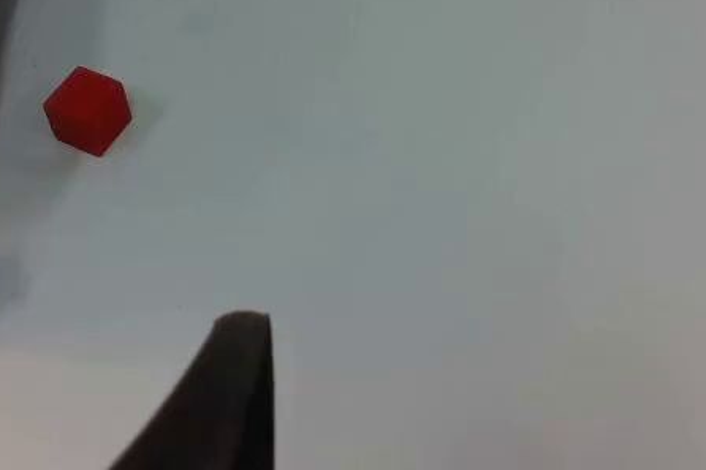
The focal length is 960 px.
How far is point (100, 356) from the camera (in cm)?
42.3
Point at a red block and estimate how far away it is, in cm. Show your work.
Location: (87, 109)
Edge pixels: (62, 142), (113, 79)
Size in the image = √((113 − 62)² + (142 − 79)²) = 81 px
Physical size ≈ 4.3 cm
Distance from the camera = focal length × physical size ÷ size in the image = 960 × 4.3 ÷ 81 = 51.0 cm
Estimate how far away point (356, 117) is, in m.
0.506
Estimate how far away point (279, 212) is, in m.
0.469
